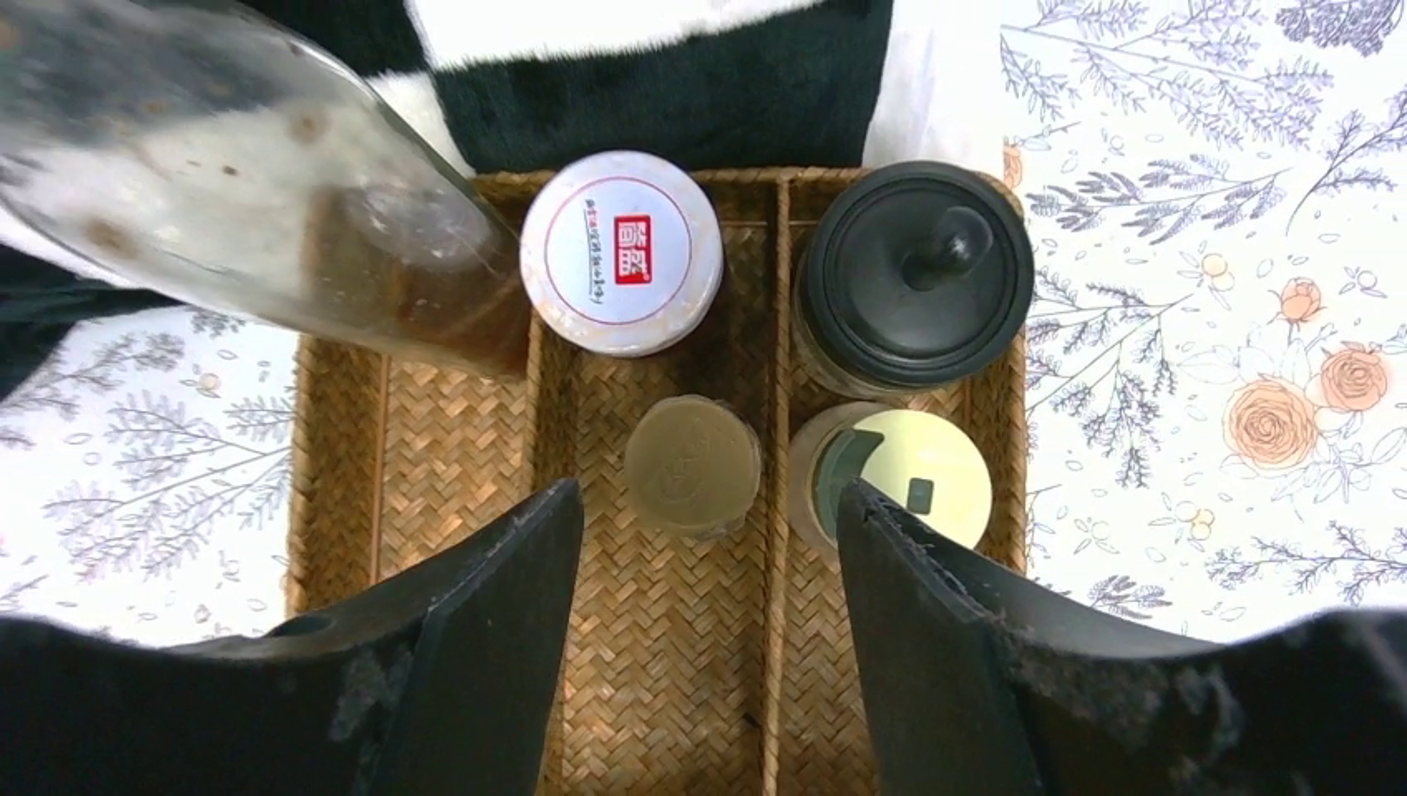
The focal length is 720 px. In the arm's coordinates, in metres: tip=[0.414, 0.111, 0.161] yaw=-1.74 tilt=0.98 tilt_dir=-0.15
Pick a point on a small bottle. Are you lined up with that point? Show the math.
Small bottle: pixel (691, 448)
Spot straight below the gripper: (707, 494)
Gap right in the image: about -0.004 m
Gap up in the image: about 0.011 m
Image right, in the arm's axes = (cos(yaw), sin(yaw)) = (cos(-1.74), sin(-1.74)) = (-0.168, -0.986)
Image up, in the arm's axes = (-sin(yaw), cos(yaw)) = (0.986, -0.168)
Move = gap right * image right + gap up * image up = -0.004 * (-0.168, -0.986) + 0.011 * (0.986, -0.168) = (0.012, 0.002) m
New position = tip + move = (0.414, 0.111) + (0.012, 0.002) = (0.426, 0.113) m
Length of the move = sqrt(0.012^2 + 0.002^2) = 0.012 m
Lined up (within 0.02 m)? 0.012 < 0.02, so yes
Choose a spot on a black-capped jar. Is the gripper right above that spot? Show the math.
Black-capped jar: pixel (916, 269)
Spot straight below the gripper: (707, 494)
Gap right in the image: about 0.051 m
Gap up in the image: about 0.055 m
Image right, in the arm's axes = (cos(yaw), sin(yaw)) = (cos(-1.74), sin(-1.74)) = (-0.168, -0.986)
Image up, in the arm's axes = (-sin(yaw), cos(yaw)) = (0.986, -0.168)
Move = gap right * image right + gap up * image up = 0.051 * (-0.168, -0.986) + 0.055 * (0.986, -0.168) = (0.046, -0.060) m
New position = tip + move = (0.414, 0.111) + (0.046, -0.060) = (0.460, 0.051) m
Length of the move = sqrt(0.046^2 + (-0.060)^2) = 0.076 m
Lined up (within 0.02 m)? 0.076 >= 0.02, so no
